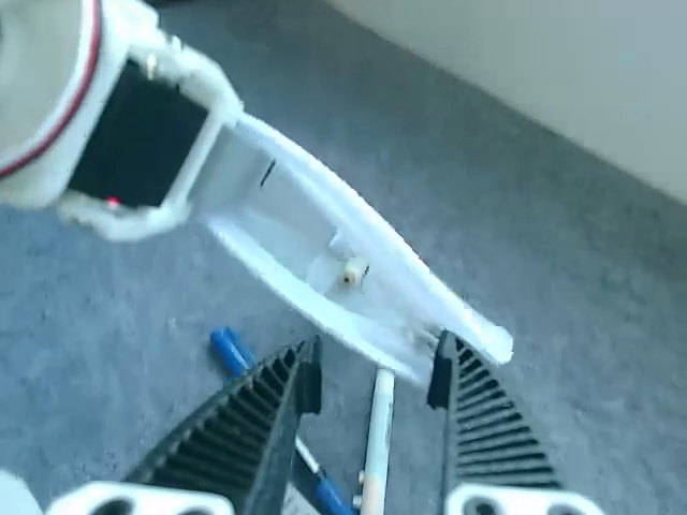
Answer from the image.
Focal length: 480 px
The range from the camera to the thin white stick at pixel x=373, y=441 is 271 millimeters.
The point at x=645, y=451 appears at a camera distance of 285 millimeters.
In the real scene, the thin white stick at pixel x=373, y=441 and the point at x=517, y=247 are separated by 197 millimeters, point to point.
